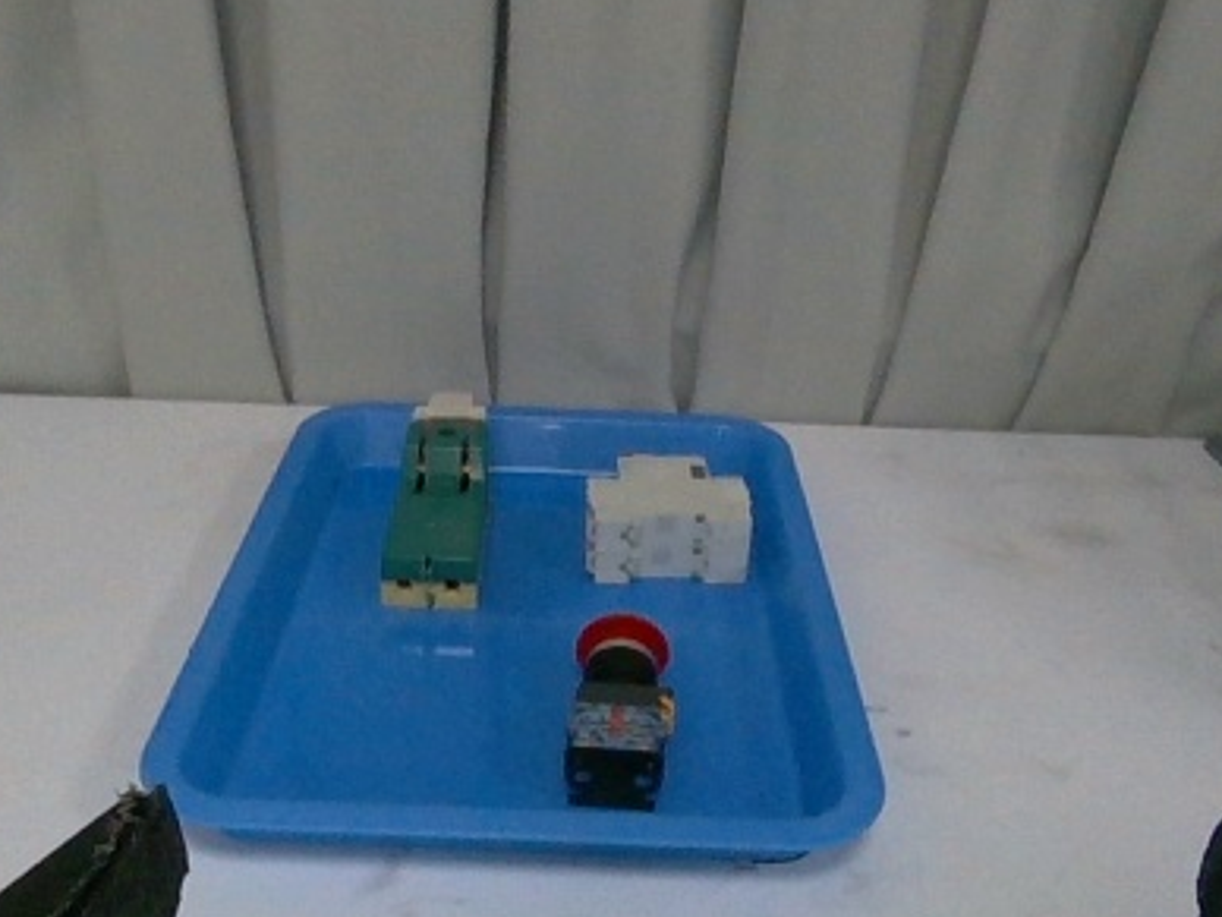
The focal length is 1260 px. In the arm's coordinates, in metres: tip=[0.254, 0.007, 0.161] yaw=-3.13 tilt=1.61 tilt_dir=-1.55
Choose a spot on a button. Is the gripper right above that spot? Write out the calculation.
Button: at (622, 716)
Spot straight below the gripper: below the image
Error right in the image ≈ 0.021 m
Error up in the image ≈ 0.299 m
Image right, in the arm's axes = (cos(yaw), sin(yaw)) = (cos(-3.13), sin(-3.13)) = (-1.000, -0.012)
Image up, in the arm's axes = (-sin(yaw), cos(yaw)) = (0.012, -1.000)
Move = error right × image right + error up × image up = 0.021 × (-1.000, -0.012) + 0.299 × (0.012, -1.000) = (-0.017, -0.299) m
Target = tip + move = (0.254, 0.007) + (-0.017, -0.299) = (0.237, -0.292) m
Length of the move = √((-0.017)² + (-0.299)²) = 0.299 m
Lined up (within 0.02 m)? 0.299 ≥ 0.02, so no
